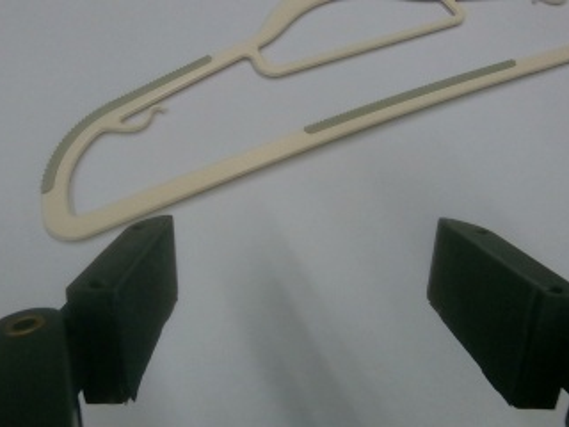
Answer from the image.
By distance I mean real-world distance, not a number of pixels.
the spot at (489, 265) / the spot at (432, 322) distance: 10.2 centimeters
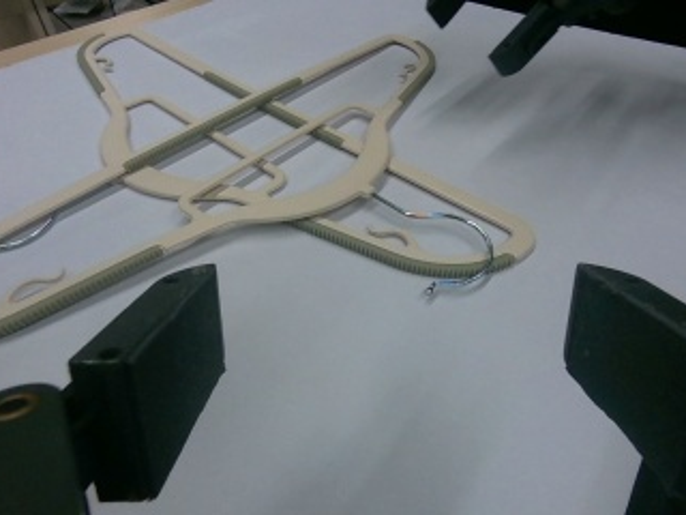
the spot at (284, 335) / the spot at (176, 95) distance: 23.8 centimeters
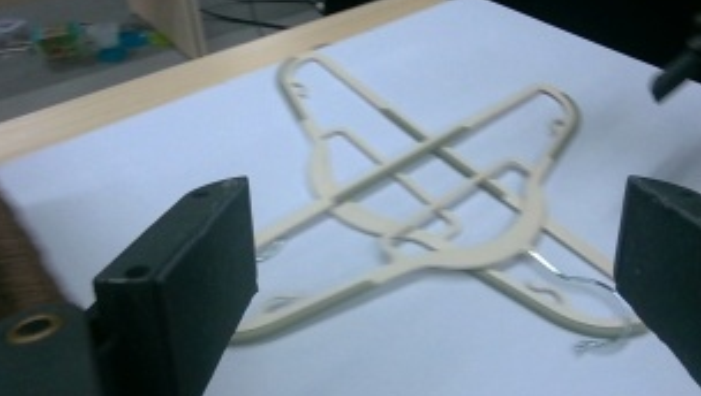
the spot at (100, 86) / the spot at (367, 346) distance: 168.3 centimeters
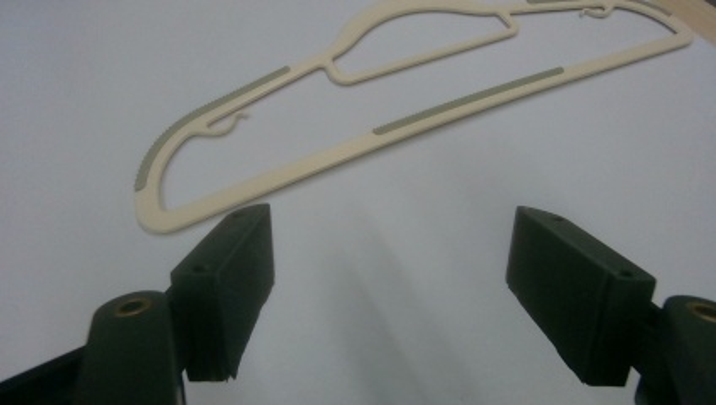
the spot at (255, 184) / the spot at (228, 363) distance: 14.0 centimeters
